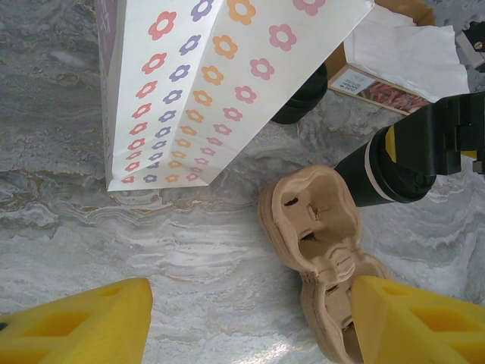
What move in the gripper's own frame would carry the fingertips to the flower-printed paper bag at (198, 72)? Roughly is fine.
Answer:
left 3 cm; up 5 cm; forward 12 cm
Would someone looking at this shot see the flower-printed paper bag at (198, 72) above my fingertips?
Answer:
yes
